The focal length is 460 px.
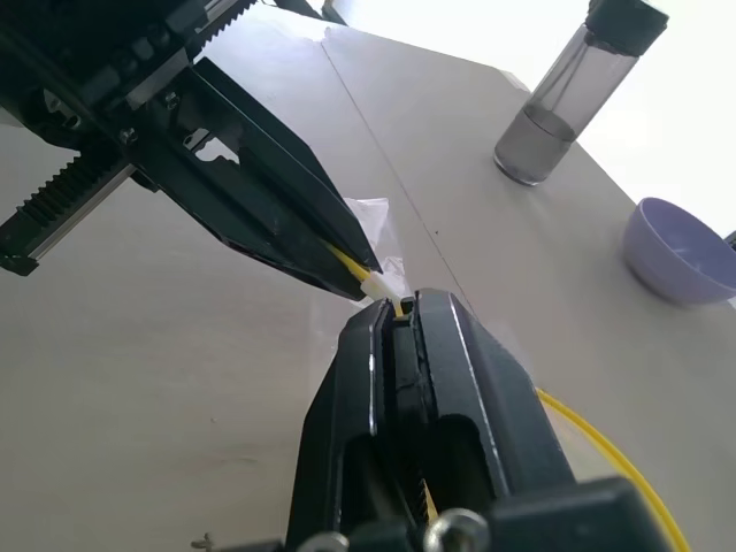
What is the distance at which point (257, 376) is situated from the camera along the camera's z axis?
0.749 ft

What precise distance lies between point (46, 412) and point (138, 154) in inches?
4.82

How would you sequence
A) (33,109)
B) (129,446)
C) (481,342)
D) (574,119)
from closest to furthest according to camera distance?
(481,342)
(33,109)
(129,446)
(574,119)

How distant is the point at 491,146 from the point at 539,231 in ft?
0.503

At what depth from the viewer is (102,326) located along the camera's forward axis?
8.20 inches

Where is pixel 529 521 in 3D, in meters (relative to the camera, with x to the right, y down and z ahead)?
(0.016, 0.024, 0.045)

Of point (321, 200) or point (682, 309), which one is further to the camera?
point (682, 309)

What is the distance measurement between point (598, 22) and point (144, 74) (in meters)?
0.446

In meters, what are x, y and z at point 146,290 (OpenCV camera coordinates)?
(-0.110, 0.007, 0.230)

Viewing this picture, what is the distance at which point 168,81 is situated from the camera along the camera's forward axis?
117 mm

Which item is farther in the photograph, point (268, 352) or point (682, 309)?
point (682, 309)

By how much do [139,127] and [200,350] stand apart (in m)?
0.133

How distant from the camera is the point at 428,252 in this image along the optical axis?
0.375 m

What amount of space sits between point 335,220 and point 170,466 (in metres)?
0.131

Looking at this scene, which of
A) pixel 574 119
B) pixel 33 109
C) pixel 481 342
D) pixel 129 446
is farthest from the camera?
pixel 574 119

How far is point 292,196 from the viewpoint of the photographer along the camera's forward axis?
0.399ft

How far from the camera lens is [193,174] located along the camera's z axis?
0.387ft

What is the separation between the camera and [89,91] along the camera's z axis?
0.102 meters

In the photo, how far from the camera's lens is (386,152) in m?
0.458

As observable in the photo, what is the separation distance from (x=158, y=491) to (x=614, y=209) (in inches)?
25.79

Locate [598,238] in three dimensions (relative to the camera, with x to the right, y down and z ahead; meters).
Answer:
(0.286, -0.045, 0.551)

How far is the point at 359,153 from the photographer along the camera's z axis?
42.9 cm

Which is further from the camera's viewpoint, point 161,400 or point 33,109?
point 161,400
